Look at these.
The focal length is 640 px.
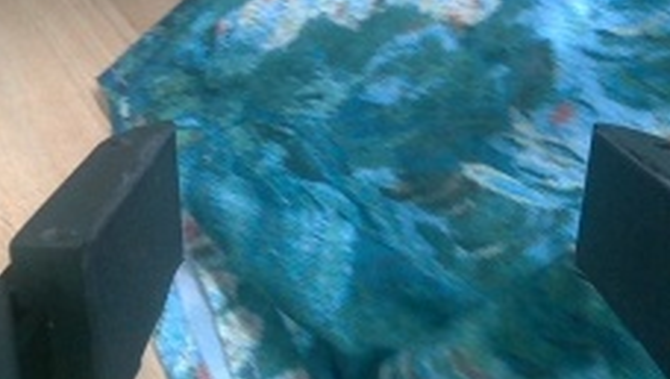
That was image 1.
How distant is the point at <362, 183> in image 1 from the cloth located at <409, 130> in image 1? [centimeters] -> 2.0
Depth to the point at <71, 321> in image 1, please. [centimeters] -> 7.0
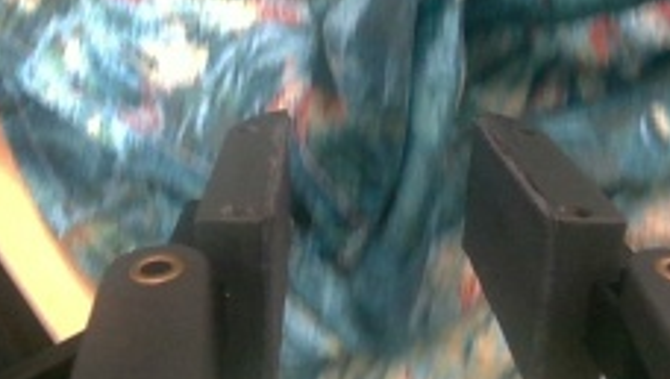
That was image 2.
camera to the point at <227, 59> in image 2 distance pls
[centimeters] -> 17.6
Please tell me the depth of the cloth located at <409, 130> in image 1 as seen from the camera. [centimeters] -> 16.8
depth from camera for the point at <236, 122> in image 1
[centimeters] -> 17.2
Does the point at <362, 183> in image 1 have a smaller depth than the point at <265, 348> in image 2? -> No.
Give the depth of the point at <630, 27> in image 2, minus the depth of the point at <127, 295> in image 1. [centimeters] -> 8.0
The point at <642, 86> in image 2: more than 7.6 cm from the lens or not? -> Yes.
